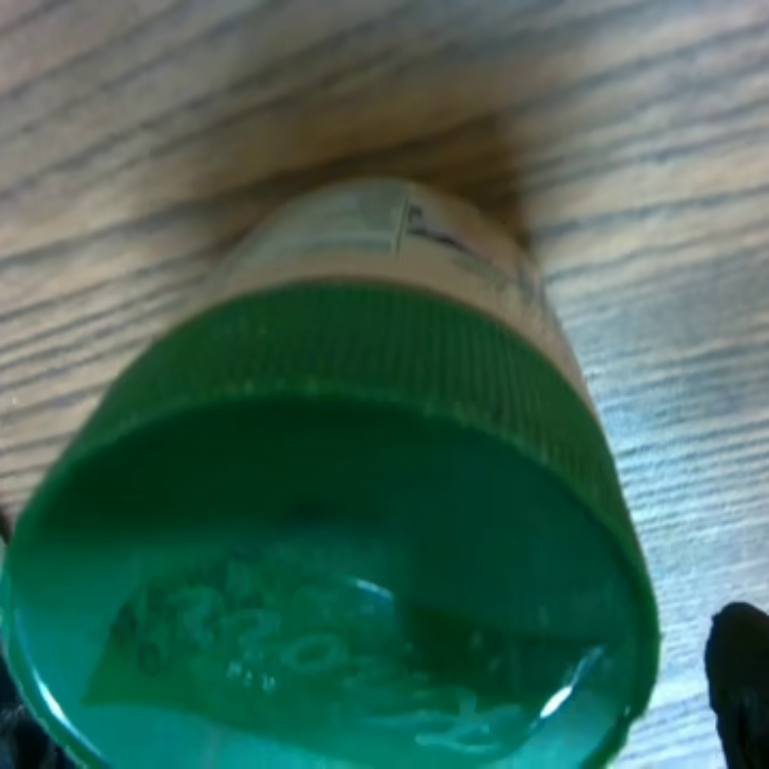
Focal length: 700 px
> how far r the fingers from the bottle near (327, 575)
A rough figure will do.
0.04 m
